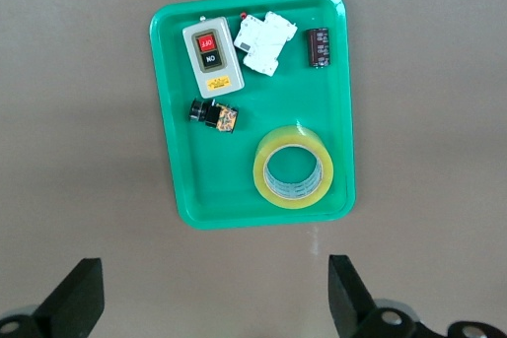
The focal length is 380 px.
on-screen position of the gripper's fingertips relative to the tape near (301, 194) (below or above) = below
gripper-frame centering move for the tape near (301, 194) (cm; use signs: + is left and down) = (-9.5, +7.9)
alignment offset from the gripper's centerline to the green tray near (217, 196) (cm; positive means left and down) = (+2.9, +9.6)
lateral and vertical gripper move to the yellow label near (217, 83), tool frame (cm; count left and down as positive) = (+2.3, -8.0)
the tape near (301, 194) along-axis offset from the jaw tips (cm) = 37.9
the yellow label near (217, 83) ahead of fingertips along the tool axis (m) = 0.351
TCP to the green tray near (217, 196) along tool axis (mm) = 427
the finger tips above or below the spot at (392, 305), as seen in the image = above
